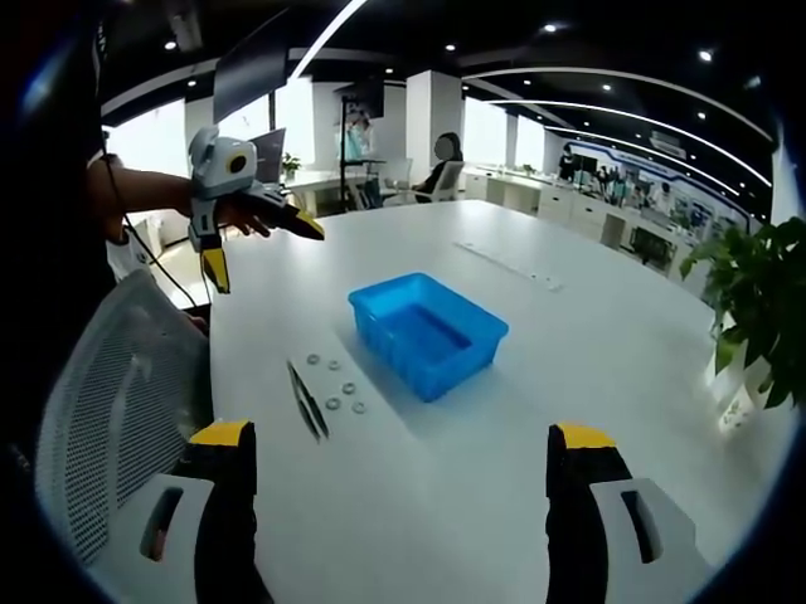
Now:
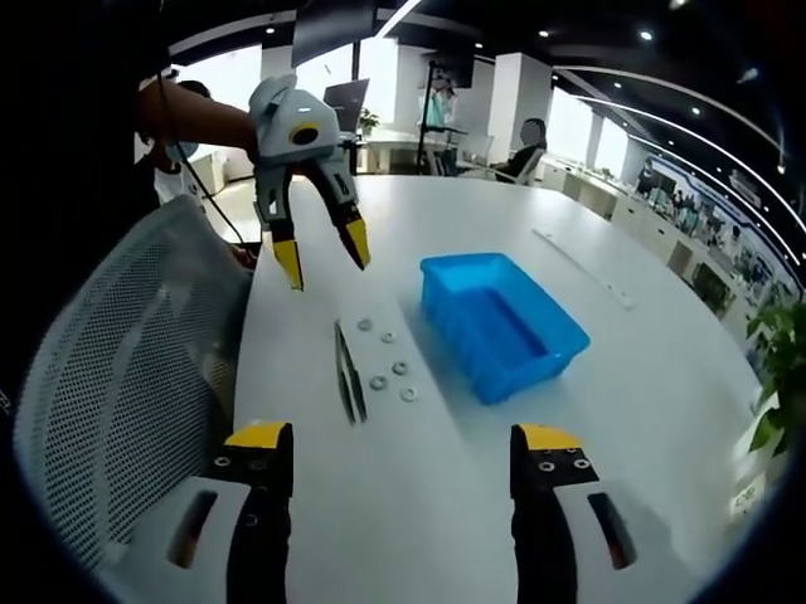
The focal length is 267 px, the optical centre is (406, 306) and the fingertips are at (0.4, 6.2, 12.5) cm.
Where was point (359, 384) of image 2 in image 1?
[316, 408]
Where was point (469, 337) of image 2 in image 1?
[399, 350]
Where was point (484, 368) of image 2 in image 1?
[417, 372]
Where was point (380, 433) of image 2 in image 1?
[341, 445]
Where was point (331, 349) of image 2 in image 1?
[288, 384]
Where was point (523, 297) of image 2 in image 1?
[445, 305]
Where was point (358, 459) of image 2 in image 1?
[328, 468]
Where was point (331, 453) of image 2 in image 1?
[305, 468]
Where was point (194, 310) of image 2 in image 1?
[165, 373]
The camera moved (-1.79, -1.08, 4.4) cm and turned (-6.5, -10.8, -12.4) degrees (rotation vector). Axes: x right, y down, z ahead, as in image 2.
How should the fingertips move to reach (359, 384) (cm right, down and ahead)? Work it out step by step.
Same point in image 1: (316, 408)
Lens distortion: too large to triangulate
Estimated depth ≈ 22.4 cm
Right of the camera ≈ -4.1 cm
Down from the camera ≈ 6.8 cm
Offset = (right, down, depth) − fingertips = (-4.1, 6.8, 22.4) − (0.4, 6.2, 12.5) = (-4.5, 0.6, 9.9) cm
Would closing now pinch that exact spot? no
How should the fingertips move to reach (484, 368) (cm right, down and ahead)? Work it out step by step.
Same point in image 1: (417, 372)
Lens distortion: too large to triangulate
Estimated depth ≈ 20.4 cm
Right of the camera ≈ 6.3 cm
Down from the camera ≈ 4.9 cm
Offset = (right, down, depth) − fingertips = (6.3, 4.9, 20.4) − (0.4, 6.2, 12.5) = (5.9, -1.3, 7.9) cm
Would closing now pinch that exact spot? no
